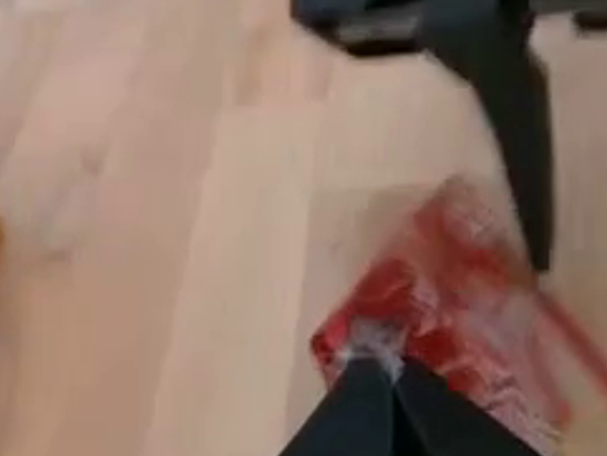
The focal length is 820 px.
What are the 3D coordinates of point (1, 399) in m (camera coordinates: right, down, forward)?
(-0.106, 0.060, 0.285)

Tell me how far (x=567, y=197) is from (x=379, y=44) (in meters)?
0.09

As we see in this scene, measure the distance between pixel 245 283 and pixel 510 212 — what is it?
0.10 meters

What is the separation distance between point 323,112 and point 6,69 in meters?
0.16

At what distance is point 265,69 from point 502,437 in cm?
31.1

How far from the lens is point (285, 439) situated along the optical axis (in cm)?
26.0

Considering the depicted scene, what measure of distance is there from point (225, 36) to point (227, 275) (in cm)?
14.1

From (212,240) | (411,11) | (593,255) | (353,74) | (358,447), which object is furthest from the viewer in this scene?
(353,74)

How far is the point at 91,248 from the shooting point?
1.061 feet

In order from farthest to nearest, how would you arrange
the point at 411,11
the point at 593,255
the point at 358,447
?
the point at 593,255 > the point at 411,11 > the point at 358,447

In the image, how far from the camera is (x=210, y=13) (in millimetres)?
407

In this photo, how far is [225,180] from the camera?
0.34 metres

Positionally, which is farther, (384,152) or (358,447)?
(384,152)

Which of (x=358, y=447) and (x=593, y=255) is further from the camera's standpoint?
(x=593, y=255)

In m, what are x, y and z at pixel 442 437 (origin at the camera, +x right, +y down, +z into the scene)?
(0.014, 0.021, 0.080)

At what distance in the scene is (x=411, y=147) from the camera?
332 millimetres

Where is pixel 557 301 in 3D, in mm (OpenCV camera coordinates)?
(87, 25, 276)

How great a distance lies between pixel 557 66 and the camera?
0.35m

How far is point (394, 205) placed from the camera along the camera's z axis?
315 mm

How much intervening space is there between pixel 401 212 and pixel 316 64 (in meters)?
0.10

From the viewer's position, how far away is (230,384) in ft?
0.91

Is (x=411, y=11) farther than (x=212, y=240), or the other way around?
(x=212, y=240)

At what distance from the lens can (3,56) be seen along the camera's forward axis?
41.1 centimetres
